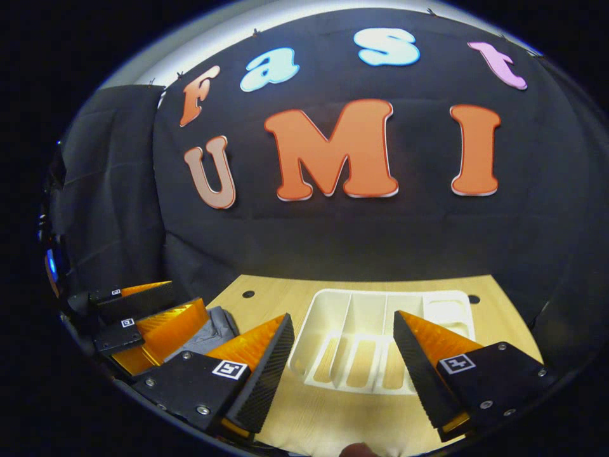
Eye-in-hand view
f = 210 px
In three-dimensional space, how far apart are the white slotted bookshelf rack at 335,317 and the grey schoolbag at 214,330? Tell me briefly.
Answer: Around 36.8cm, point to point.
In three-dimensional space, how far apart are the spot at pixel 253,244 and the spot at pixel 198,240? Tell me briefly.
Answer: Around 26.4cm, point to point.
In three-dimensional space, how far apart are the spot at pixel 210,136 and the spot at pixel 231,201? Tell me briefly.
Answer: Around 27.4cm, point to point.
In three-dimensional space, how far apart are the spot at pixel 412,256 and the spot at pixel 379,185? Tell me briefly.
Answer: Around 26.8cm, point to point.
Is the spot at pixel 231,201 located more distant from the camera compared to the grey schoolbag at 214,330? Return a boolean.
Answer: True
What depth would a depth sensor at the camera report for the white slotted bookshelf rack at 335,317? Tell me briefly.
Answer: It's roughly 43.6cm from the lens.
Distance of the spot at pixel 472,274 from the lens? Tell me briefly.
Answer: Estimated at 48.8cm.
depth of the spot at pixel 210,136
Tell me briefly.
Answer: Close to 58.2cm.
